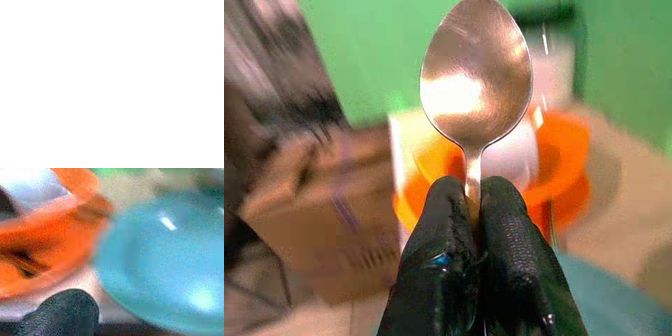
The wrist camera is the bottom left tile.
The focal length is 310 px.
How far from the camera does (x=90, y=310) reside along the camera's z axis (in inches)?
3.75

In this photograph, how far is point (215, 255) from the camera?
290 mm

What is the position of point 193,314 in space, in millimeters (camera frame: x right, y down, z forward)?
(62, 48, 228)

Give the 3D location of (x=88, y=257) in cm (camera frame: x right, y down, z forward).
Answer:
(-2.3, 0.6, 32.4)

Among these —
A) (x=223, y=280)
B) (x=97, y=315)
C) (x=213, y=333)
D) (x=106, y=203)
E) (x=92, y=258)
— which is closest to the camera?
(x=97, y=315)

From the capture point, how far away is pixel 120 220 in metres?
0.324

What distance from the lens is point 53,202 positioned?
0.346 meters

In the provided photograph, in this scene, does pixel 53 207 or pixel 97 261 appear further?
pixel 53 207

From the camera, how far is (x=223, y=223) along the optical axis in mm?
323

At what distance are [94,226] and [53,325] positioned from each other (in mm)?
302

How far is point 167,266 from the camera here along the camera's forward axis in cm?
28.9

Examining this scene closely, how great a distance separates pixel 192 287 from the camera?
26.0 cm

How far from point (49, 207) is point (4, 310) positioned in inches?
4.46

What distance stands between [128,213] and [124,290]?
11.5 cm

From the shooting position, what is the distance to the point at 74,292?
3.72 inches

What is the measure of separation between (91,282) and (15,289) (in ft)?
0.224

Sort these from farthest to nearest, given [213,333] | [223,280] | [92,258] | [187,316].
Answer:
1. [92,258]
2. [223,280]
3. [187,316]
4. [213,333]

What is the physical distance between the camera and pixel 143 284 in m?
0.262

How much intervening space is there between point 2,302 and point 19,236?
63mm

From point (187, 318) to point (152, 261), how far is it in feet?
0.295

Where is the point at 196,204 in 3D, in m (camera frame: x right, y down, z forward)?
(0.094, -0.054, 0.342)

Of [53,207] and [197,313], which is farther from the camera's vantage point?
[53,207]

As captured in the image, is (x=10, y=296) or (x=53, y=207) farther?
(x=53, y=207)
